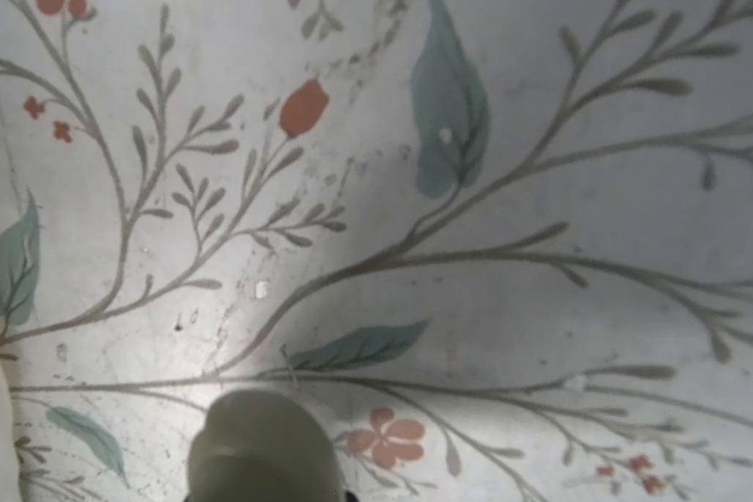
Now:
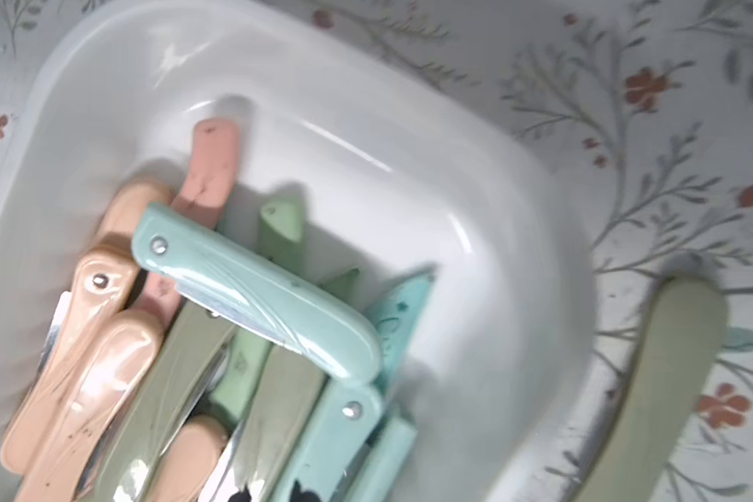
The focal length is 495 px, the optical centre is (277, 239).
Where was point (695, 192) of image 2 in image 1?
[212, 135]
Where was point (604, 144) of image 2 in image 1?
[50, 102]
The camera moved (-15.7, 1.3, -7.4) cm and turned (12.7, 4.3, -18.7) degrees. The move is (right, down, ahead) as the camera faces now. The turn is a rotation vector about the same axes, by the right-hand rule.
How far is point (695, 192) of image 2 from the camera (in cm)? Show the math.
In image 1: (212, 135)
Lens distortion: small
Without the rotation = (212, 135) rotated by (-12.7, -4.3, 18.7) degrees = (195, 223)
Disparity in x = 195 − 695 = -500 px
Pixels from centre = 195 − 277 = -82 px
Depth = (focal length × move right − pixels from centre × move ahead) / disparity = (495 × (-15.7) − (-82) × (-7.4)) / (-500) = (-7771.5 − 606.8) / (-500) = -8378.3 / (-500) = 16.8 cm
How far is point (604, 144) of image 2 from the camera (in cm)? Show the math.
In image 1: (50, 102)
Lens distortion: small, but non-square pixels can throw off triangulation
Depth by eye ≈ 17.0 cm
